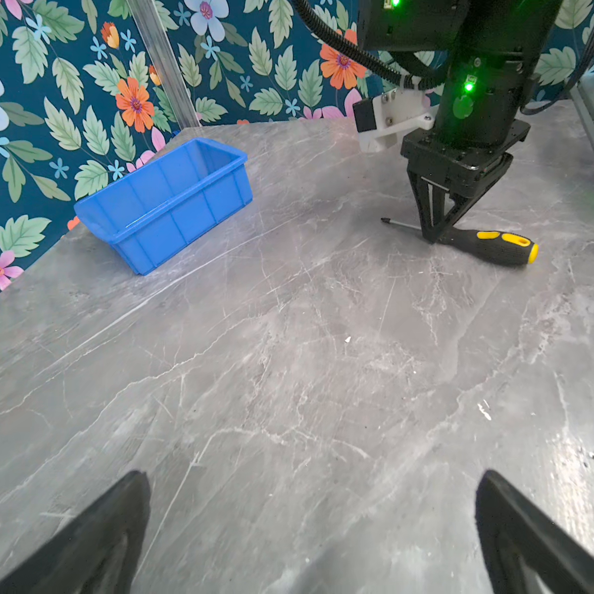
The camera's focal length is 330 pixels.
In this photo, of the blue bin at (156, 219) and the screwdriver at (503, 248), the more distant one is the blue bin.
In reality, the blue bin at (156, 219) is 184 mm wide.
